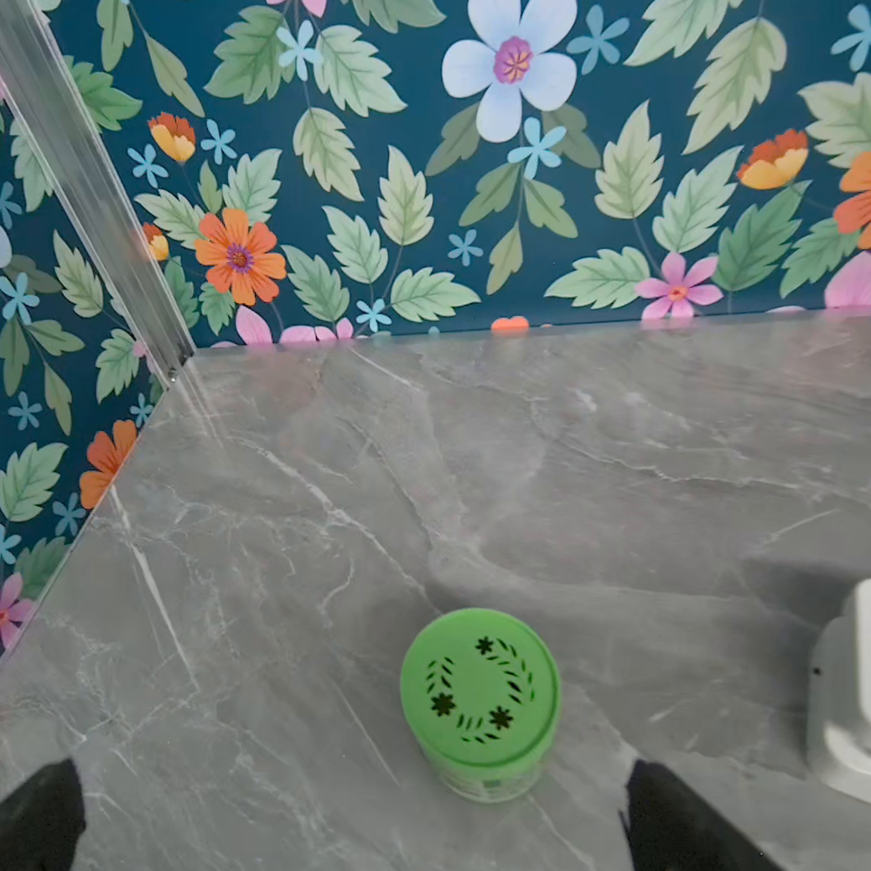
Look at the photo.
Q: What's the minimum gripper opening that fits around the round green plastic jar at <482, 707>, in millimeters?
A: 66
